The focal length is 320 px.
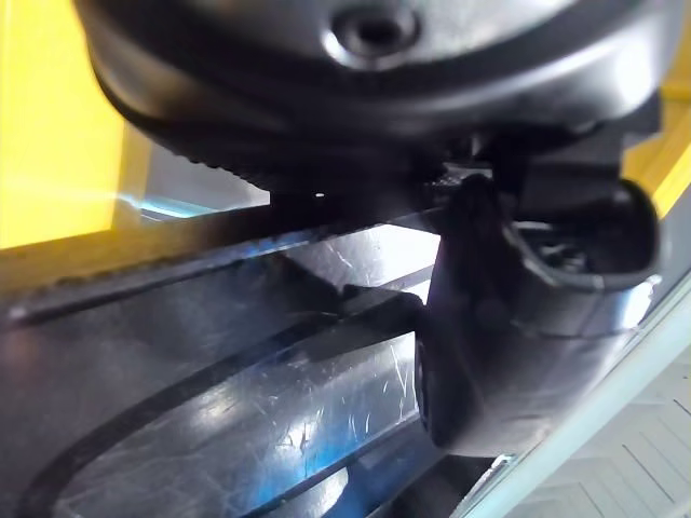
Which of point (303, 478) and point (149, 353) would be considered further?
point (303, 478)

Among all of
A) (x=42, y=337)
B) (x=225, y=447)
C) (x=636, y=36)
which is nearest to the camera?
(x=636, y=36)

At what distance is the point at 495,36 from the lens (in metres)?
0.039

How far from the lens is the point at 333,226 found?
87mm

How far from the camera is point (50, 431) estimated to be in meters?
0.073

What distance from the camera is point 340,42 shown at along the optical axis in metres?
0.041

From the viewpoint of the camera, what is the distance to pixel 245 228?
3.24 inches

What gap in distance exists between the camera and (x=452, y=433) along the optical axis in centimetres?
8.6

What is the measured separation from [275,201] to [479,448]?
8.9 cm

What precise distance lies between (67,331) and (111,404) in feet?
0.075

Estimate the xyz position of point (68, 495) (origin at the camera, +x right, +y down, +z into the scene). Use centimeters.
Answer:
(-7.6, 5.7, 8.1)

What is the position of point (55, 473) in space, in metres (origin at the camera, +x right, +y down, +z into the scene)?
(-0.075, 0.048, 0.077)

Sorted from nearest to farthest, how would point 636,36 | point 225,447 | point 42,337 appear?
1. point 636,36
2. point 42,337
3. point 225,447

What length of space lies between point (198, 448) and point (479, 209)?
0.336 ft

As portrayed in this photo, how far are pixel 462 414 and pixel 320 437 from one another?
0.065m

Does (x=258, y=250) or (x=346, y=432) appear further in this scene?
(x=346, y=432)

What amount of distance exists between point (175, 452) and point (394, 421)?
8.8 centimetres

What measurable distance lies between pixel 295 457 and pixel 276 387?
35 mm

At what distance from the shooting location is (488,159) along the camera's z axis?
2.39 inches

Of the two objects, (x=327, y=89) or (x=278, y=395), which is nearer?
(x=327, y=89)

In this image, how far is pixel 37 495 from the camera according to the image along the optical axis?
76 mm

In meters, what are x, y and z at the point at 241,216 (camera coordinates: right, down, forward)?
(-0.033, -0.017, 0.089)

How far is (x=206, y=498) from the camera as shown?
0.105 m
